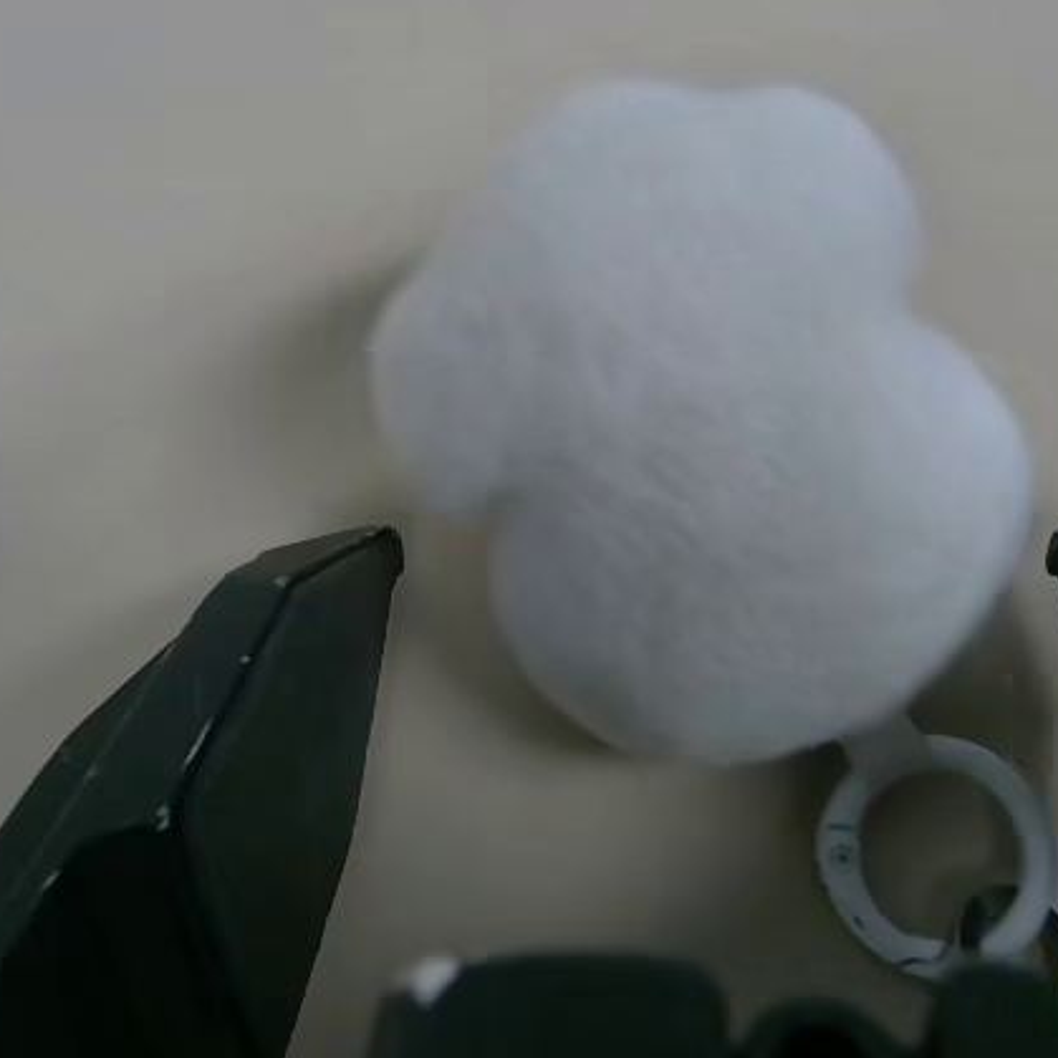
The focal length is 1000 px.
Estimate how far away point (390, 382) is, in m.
0.083
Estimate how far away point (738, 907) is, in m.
0.096
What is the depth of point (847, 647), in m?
0.082
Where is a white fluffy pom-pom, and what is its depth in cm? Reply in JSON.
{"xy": [700, 407], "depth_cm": 7.9}
